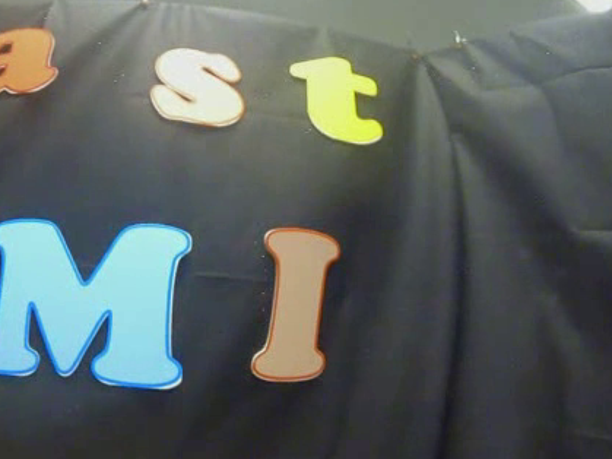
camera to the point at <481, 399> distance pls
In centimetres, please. About 85.6 centimetres
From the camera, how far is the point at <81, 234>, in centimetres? About 73.3 centimetres
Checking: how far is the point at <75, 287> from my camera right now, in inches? About 27.4 inches
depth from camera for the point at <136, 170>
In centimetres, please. About 80.8 centimetres
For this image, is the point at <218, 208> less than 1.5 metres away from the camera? Yes
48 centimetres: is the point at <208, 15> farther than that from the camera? Yes
